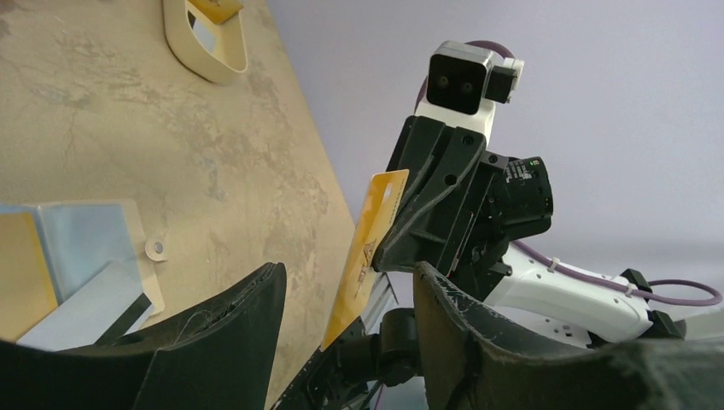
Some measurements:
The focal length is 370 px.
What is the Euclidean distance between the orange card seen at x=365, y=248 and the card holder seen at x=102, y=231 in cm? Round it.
approximately 24 centimeters
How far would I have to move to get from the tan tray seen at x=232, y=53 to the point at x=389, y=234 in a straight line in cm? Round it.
approximately 45 centimeters
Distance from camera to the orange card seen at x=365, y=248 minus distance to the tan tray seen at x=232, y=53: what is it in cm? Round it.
approximately -34 centimeters
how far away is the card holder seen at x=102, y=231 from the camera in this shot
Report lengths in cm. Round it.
approximately 29 centimeters
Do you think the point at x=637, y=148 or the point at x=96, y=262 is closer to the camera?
the point at x=96, y=262
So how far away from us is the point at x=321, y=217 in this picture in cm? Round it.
approximately 65 centimeters
